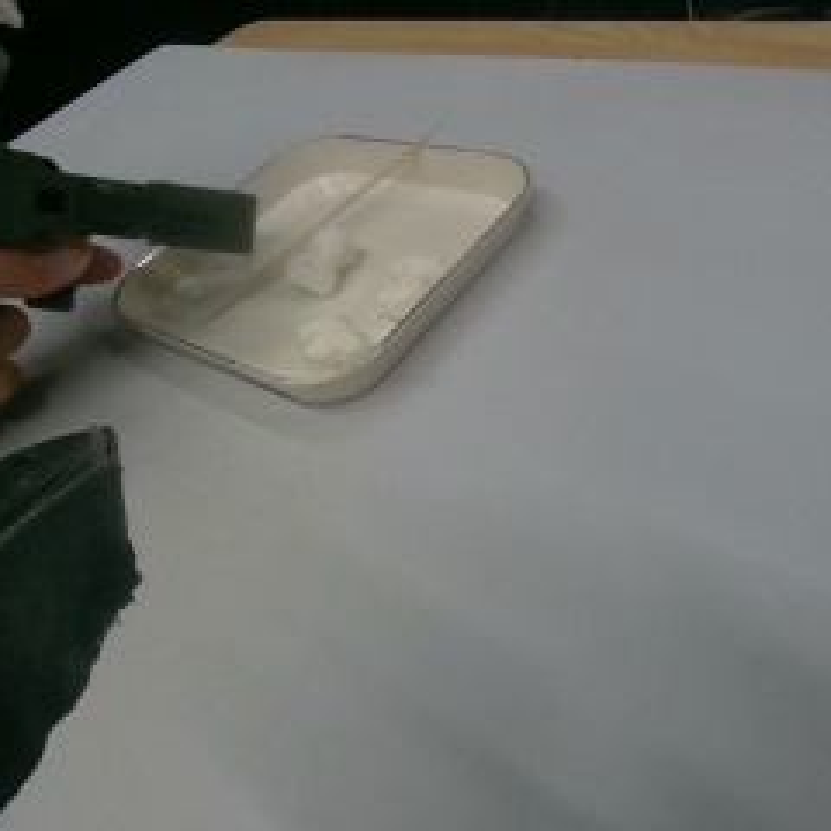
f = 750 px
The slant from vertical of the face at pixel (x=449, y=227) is 89 degrees.
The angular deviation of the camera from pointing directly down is 45 degrees.
